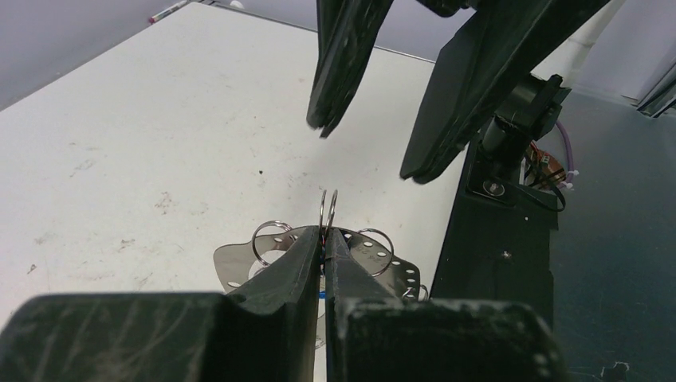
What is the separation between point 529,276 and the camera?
40.8 centimetres

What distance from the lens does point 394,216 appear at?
1.496ft

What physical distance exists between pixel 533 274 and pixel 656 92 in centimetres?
49.6

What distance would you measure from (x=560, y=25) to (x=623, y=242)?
492 mm

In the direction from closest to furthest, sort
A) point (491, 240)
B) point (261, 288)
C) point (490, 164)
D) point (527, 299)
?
1. point (261, 288)
2. point (527, 299)
3. point (491, 240)
4. point (490, 164)

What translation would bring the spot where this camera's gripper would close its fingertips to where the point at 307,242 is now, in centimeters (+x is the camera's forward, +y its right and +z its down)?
(-2.9, -0.5, -0.1)

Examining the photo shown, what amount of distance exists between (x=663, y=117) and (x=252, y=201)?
0.762m

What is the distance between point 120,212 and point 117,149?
0.125 m

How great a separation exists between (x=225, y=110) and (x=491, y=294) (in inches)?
18.91

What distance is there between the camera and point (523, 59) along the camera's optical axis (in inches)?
3.77

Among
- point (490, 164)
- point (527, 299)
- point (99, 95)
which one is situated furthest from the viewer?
point (99, 95)

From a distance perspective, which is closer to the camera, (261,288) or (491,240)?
(261,288)

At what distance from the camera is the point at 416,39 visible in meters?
0.750

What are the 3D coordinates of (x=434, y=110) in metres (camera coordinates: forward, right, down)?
(0.117, 0.034, -0.029)

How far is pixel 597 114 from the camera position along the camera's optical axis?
63.1cm

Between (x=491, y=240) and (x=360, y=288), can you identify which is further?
(x=491, y=240)

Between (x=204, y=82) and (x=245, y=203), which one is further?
(x=204, y=82)

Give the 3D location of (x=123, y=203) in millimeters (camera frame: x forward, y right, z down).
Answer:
(445, -276, 10)

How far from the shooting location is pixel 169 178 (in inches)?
18.71

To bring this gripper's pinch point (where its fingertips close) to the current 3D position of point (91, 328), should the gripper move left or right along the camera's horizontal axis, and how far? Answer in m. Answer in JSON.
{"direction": "left", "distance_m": 0.017}

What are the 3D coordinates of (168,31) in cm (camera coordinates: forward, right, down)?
(73.3, -35.9, -35.2)

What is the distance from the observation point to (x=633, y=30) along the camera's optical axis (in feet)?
1.961

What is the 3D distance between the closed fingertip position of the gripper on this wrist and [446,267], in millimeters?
303

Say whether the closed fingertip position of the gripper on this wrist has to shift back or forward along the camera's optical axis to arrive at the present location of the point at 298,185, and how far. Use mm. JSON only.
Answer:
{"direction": "forward", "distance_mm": 330}

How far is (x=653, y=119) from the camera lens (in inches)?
24.83

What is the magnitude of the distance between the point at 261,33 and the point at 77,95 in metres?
0.370

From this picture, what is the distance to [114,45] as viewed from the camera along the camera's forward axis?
693 millimetres
